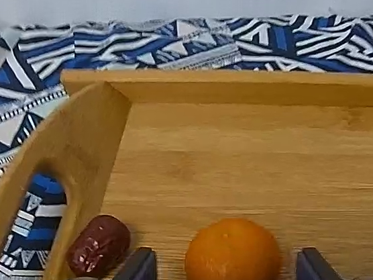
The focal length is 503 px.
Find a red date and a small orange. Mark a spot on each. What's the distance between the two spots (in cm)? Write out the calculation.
Red date: at (97, 245), depth ≈ 18.9 cm
Small orange: at (232, 263), depth ≈ 17.2 cm
Gap across the image ≈ 5.3 cm
Depth gap = 18.9 - 17.2 = 1.7 cm
Total distance = √(gap across the image² + depth gap²) = √(5.3² + 1.7²) = 5.6 cm
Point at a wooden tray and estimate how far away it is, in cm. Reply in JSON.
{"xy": [366, 143], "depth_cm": 26.0}
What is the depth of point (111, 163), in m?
0.248
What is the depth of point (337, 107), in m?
0.283
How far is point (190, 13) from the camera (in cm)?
45.8
